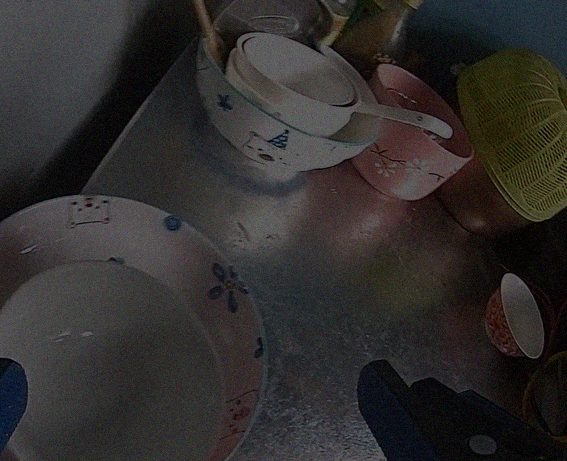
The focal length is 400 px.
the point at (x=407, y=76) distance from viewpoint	0.480 m
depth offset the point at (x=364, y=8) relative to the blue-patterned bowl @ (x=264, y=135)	0.139 m
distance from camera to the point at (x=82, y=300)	0.158 m
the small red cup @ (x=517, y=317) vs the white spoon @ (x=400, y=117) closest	the white spoon
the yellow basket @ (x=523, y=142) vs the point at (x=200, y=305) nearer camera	the point at (x=200, y=305)
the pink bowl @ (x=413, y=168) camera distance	0.424 m
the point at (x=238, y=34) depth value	0.368 m
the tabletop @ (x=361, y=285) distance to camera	0.384 m
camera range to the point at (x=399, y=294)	0.406 m
